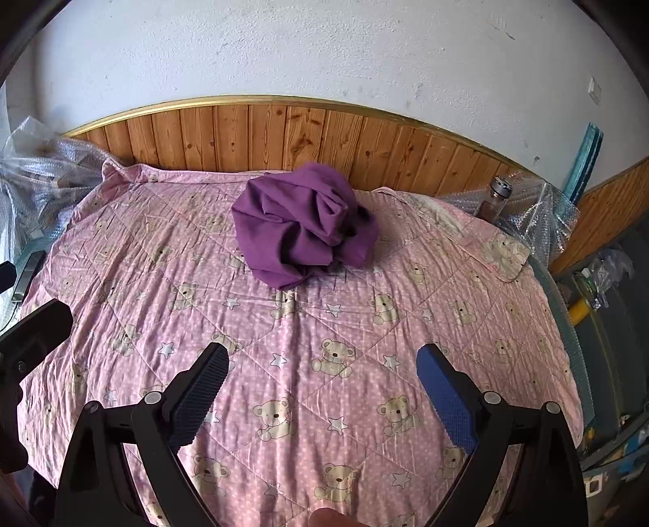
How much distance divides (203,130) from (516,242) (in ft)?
2.986

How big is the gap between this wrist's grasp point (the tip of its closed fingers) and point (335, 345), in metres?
0.239

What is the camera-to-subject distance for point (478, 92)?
404 millimetres

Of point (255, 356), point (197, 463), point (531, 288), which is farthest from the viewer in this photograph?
point (531, 288)

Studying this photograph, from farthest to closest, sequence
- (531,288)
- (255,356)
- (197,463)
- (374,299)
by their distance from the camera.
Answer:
(531,288), (374,299), (255,356), (197,463)

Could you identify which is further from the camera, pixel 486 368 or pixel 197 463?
pixel 486 368

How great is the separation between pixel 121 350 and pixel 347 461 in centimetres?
36.7

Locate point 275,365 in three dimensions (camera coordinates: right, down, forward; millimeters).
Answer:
(-64, 124, 325)

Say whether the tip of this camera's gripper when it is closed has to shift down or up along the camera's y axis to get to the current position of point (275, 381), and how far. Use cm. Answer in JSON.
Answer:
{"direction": "down", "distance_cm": 10.6}

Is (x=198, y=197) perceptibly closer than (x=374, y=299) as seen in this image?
No

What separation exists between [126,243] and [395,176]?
2.240 feet

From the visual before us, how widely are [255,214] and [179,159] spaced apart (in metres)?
0.366

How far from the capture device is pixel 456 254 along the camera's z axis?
53.5cm

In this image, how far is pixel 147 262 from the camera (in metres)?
0.393

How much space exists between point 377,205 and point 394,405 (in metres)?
0.465

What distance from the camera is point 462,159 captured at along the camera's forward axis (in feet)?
1.839

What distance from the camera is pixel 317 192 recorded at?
0.403 meters

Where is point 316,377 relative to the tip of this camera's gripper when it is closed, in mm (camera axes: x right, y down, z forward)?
(-8, 103, 194)

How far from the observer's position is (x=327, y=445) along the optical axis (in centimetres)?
26.4

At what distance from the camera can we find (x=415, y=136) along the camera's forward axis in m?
0.523

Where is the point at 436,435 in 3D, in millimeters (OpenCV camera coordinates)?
(166, 231, 279)

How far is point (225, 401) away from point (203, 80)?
2.100ft

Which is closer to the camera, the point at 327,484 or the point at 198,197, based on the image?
the point at 327,484

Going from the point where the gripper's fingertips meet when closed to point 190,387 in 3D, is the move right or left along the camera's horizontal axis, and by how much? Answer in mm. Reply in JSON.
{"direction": "left", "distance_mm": 47}

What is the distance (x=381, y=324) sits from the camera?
390 mm

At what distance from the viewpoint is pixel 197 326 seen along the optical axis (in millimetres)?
339

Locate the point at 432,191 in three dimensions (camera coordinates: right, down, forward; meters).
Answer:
(0.327, -0.251, 0.655)
